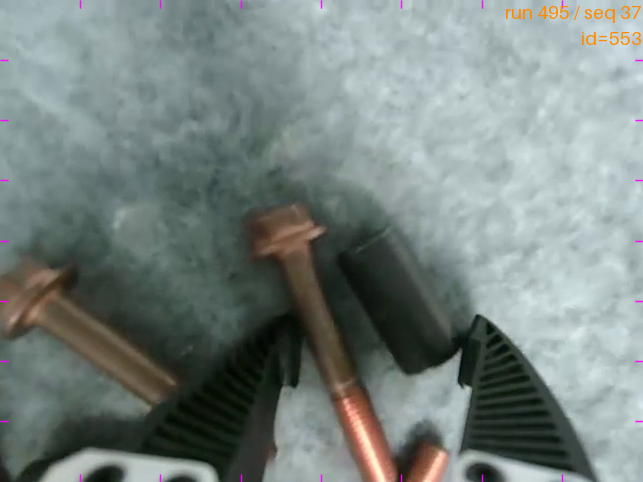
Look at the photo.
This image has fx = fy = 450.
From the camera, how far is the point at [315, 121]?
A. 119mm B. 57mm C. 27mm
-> A.
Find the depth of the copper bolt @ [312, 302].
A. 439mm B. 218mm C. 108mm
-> C.
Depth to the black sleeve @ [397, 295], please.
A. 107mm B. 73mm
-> A.
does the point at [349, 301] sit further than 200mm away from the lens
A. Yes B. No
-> B.
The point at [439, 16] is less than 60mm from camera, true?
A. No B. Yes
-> A.
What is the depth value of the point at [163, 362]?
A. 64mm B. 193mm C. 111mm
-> C.
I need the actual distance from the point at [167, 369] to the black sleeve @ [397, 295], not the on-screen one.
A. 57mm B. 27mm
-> A.
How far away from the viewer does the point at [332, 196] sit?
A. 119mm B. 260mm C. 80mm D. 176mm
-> A.
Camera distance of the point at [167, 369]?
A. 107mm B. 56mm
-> A.
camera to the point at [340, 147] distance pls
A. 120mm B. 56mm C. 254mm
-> A.
